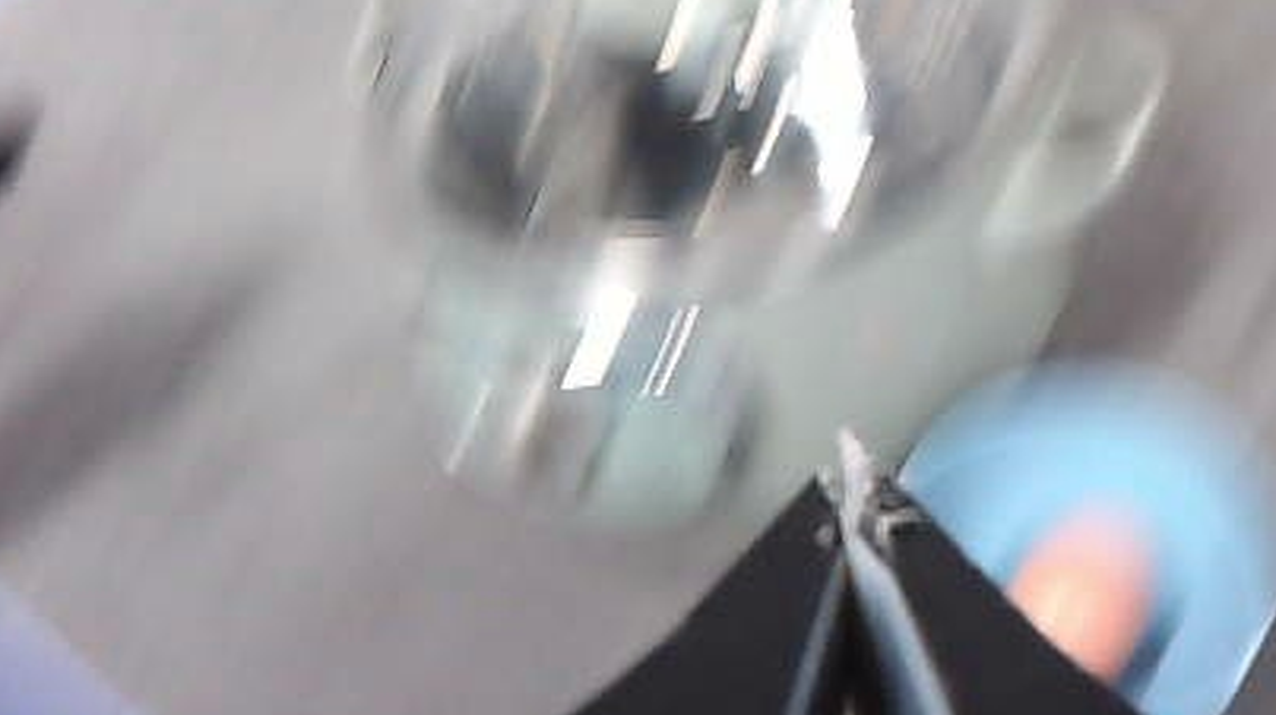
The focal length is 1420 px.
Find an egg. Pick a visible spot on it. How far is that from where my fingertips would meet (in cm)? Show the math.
Where the fingertips would meet: at (853, 507), depth ≈ 13.4 cm
Egg: at (1093, 583), depth ≈ 43.2 cm
Forward = object depth - fingertip depth = 43.2 - 13.4 = 29.8 cm
Right of the fingertips ≈ 7.2 cm
Down from the fingertips ≈ 8.0 cm
Straight-line distance = √(forward² + right² + down²) = √(29.8² + 7.2² + 8.0²) = 31.7 cm
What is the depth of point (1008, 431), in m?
0.462
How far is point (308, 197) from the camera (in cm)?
67.8
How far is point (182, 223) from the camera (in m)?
0.677
